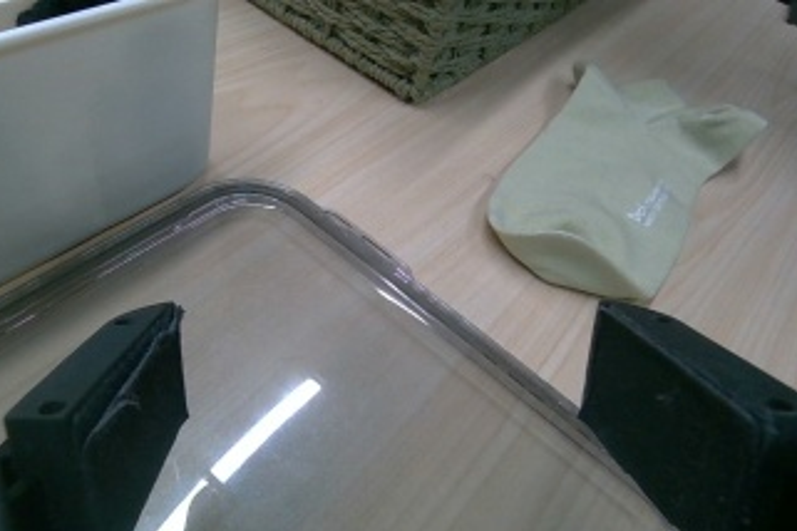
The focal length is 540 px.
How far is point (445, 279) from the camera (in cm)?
19.6
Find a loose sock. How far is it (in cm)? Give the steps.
Position in the image: (612, 187)
Edges: (543, 126), (688, 223)
Span in the image = √((688 − 543)² + (223 − 126)²) = 174 px
Physical span ≈ 7.8 cm
Depth = focal length × physical span / span in the image = 540 × 7.8 / 174 = 24.2 cm
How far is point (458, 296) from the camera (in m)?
0.19
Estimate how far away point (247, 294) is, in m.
0.18
